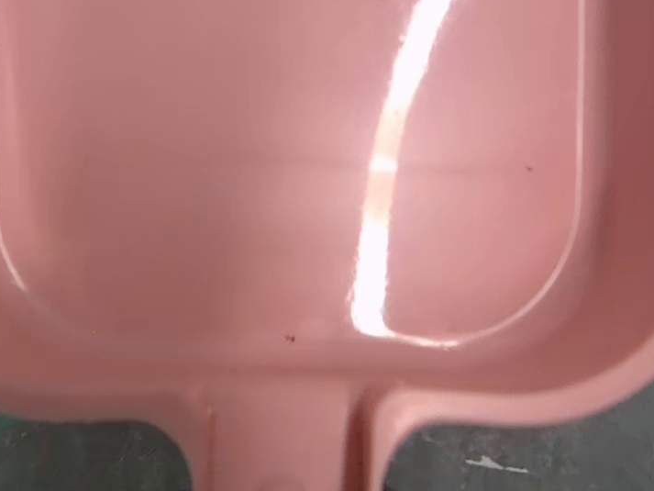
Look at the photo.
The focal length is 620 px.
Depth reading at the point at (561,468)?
roughly 28.1 centimeters

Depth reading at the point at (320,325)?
roughly 12.3 centimeters

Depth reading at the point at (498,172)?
roughly 12.5 centimeters

